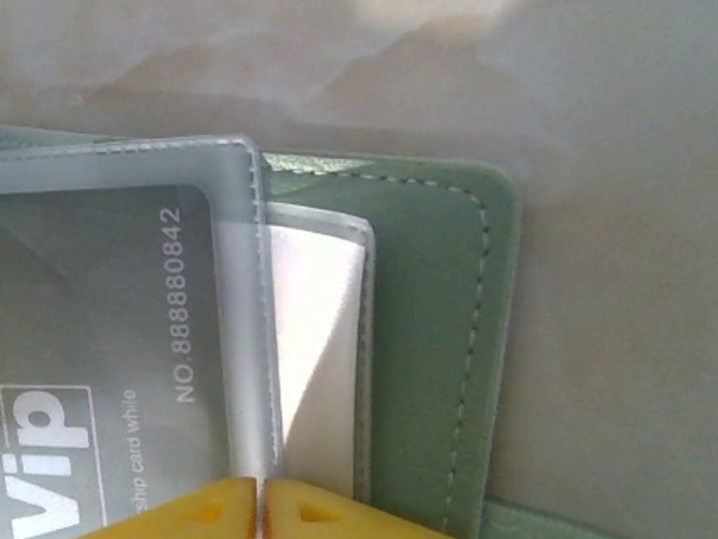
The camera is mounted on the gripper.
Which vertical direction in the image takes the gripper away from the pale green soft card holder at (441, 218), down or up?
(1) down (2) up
1

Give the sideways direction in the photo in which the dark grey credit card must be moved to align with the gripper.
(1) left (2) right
2

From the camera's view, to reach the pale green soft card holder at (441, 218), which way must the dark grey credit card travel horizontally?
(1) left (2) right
2

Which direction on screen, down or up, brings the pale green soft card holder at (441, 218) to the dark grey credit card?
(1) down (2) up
1

